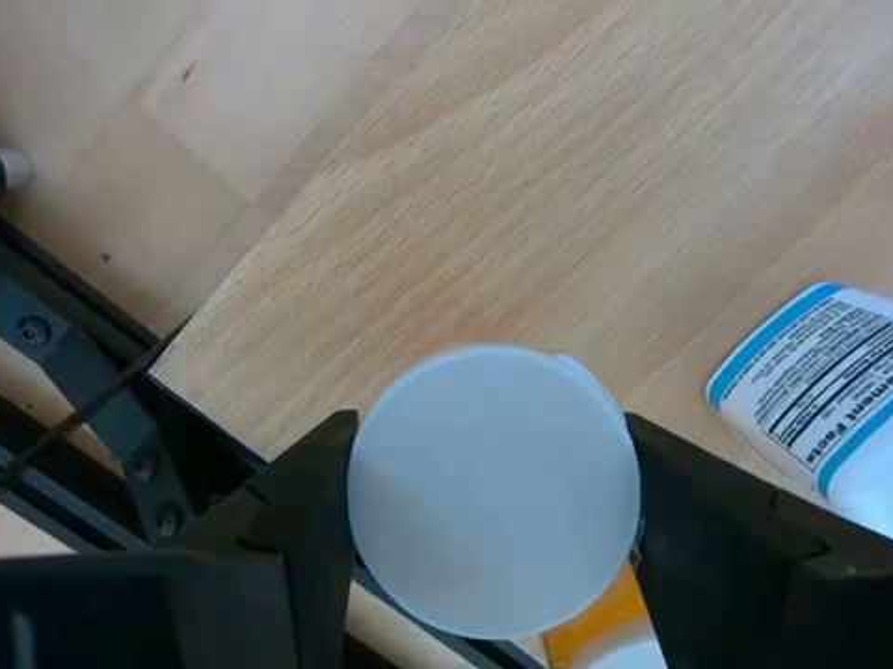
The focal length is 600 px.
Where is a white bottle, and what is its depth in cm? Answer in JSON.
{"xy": [864, 389], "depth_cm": 12.9}
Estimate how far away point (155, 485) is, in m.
0.169
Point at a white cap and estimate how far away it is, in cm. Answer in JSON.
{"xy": [495, 467], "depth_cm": 8.9}
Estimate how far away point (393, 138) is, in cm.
15.4
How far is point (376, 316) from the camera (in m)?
0.168
